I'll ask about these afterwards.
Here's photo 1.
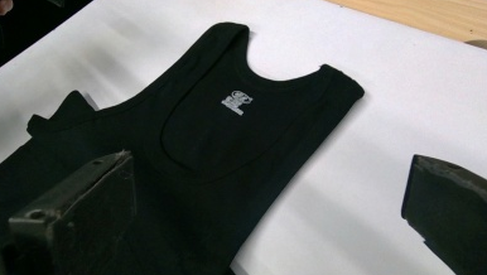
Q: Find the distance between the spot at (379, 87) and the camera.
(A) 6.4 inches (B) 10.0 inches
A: (B) 10.0 inches
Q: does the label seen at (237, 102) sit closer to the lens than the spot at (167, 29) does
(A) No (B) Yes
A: (B) Yes
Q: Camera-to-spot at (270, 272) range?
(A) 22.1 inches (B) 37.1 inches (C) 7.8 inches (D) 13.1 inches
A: (C) 7.8 inches
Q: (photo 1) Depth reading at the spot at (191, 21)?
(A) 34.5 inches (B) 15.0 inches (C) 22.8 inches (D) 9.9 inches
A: (B) 15.0 inches
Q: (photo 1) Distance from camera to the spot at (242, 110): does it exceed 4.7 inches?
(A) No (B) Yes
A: (B) Yes
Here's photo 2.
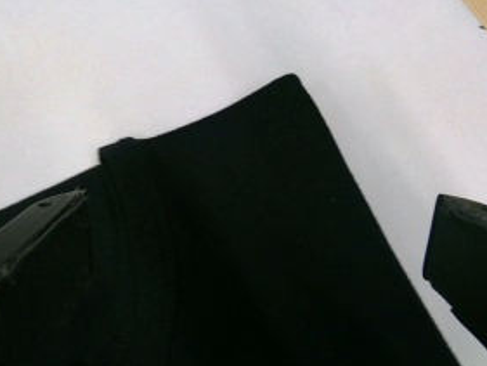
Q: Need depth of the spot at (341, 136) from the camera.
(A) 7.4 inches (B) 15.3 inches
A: (A) 7.4 inches
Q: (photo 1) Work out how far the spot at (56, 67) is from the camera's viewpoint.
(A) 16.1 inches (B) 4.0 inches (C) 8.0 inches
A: (A) 16.1 inches
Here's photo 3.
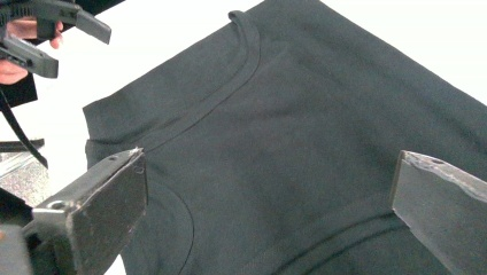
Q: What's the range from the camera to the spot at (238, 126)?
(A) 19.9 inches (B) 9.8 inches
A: (B) 9.8 inches
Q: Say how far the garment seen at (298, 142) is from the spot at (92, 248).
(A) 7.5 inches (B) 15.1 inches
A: (A) 7.5 inches
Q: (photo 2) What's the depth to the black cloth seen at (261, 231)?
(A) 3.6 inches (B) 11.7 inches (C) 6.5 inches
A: (C) 6.5 inches
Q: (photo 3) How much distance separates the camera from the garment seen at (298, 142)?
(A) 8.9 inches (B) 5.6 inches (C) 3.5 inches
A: (A) 8.9 inches
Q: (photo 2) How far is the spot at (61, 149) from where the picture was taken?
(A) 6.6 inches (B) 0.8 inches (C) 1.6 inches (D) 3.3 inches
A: (A) 6.6 inches
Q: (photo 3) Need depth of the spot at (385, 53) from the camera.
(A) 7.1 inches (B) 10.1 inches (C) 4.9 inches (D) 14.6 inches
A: (B) 10.1 inches
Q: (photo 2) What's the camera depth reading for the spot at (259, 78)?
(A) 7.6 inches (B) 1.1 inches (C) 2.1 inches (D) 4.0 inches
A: (A) 7.6 inches
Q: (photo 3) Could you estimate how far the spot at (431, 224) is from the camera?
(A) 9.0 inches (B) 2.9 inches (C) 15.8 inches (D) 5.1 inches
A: (B) 2.9 inches
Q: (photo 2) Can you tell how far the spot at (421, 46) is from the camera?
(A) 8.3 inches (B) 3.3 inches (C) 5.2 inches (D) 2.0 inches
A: (A) 8.3 inches
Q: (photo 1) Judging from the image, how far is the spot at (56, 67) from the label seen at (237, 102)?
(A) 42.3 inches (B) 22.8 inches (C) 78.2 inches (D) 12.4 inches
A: (D) 12.4 inches
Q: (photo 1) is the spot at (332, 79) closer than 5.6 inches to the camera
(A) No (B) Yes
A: (A) No
